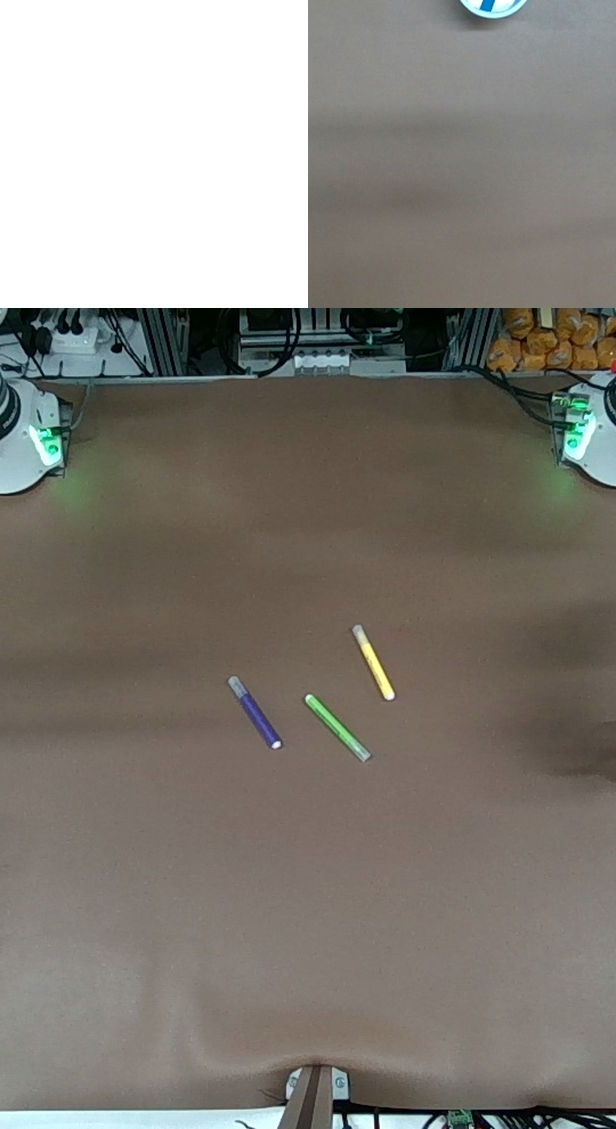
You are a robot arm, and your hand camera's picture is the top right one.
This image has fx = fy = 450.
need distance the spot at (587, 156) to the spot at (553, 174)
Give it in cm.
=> 5.3 cm.
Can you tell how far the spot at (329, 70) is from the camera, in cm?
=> 61.9 cm.
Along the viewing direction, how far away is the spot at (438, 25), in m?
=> 0.600 m.
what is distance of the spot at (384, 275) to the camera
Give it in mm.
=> 684 mm.
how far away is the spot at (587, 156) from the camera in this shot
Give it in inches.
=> 24.8 in.
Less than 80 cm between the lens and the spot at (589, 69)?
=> Yes.
